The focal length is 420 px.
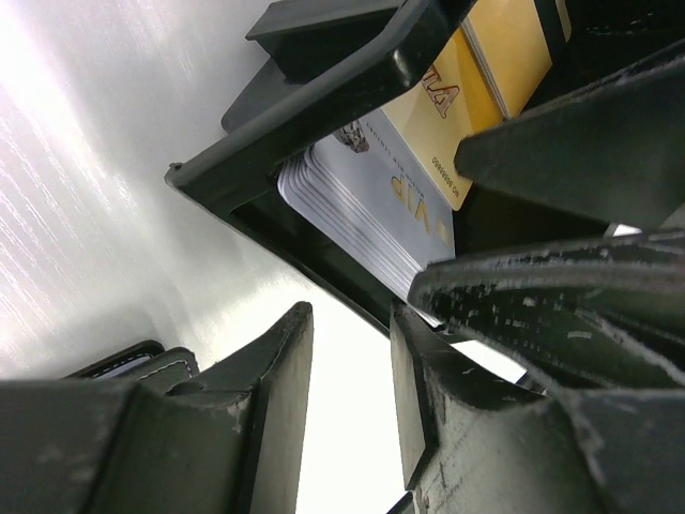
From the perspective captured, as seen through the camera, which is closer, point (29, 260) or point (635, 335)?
point (635, 335)

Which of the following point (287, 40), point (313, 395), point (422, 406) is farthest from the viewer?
point (313, 395)

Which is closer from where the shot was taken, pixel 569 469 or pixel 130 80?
pixel 569 469

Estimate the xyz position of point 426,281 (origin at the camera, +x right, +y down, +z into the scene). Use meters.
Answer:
(0.017, 0.005, 0.093)

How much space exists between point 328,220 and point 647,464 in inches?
3.37

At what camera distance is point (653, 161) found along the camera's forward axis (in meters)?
0.110

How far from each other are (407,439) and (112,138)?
0.362ft

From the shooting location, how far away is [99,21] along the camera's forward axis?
106 millimetres

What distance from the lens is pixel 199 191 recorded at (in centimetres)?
10.2

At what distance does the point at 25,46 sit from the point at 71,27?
0.038 ft

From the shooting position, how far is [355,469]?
0.236 m

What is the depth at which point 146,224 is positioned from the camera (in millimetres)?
128

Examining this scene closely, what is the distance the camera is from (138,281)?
0.434 ft

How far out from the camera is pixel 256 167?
3.75 inches

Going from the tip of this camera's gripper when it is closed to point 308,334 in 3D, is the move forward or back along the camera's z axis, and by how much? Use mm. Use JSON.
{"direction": "back", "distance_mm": 29}

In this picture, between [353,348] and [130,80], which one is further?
[353,348]

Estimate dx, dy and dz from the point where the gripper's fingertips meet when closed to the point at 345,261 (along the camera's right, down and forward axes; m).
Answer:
(-0.002, -0.018, -0.028)

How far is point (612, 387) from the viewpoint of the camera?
0.090 m

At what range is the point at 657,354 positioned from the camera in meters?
0.075

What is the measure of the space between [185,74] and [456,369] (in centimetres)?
11.0

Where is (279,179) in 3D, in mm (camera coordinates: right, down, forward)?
(-16, -18, 97)

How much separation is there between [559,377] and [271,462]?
0.066m

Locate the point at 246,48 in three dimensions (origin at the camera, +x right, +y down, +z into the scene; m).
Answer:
(-0.032, -0.065, 0.129)

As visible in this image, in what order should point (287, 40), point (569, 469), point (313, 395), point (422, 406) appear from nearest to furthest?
point (569, 469)
point (422, 406)
point (287, 40)
point (313, 395)

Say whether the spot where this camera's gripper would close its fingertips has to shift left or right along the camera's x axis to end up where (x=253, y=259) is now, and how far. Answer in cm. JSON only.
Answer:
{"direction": "left", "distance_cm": 3.6}

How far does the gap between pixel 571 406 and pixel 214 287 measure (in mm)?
133

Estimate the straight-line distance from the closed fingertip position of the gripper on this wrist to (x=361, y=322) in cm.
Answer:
5.3
